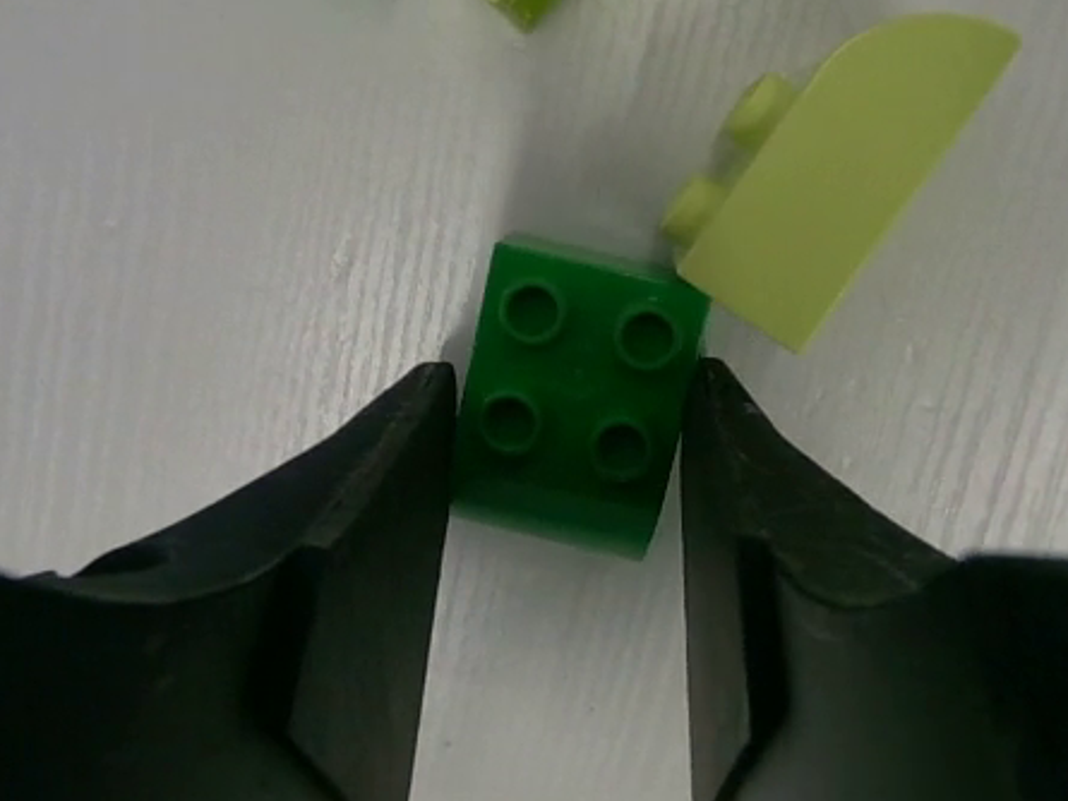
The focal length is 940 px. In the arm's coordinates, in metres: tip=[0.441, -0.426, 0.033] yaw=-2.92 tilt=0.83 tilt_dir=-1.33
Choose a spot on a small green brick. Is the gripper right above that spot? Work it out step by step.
Small green brick: pixel (586, 348)
Spot straight below the gripper: (555, 384)
Offset right in the image ≈ 0.005 m
Offset up in the image ≈ 0.008 m
Image right, in the arm's axes = (cos(yaw), sin(yaw)) = (cos(-2.92), sin(-2.92)) = (-0.976, -0.220)
Image up, in the arm's axes = (-sin(yaw), cos(yaw)) = (0.220, -0.976)
Move = offset right × image right + offset up × image up = 0.005 × (-0.976, -0.220) + 0.008 × (0.220, -0.976) = (-0.003, -0.009) m
Target = tip + move = (0.441, -0.426) + (-0.003, -0.009) = (0.438, -0.435) m
Length of the move = √((-0.003)² + (-0.009)²) = 0.009 m
Lined up (within 0.02 m)? 0.009 < 0.02, so yes
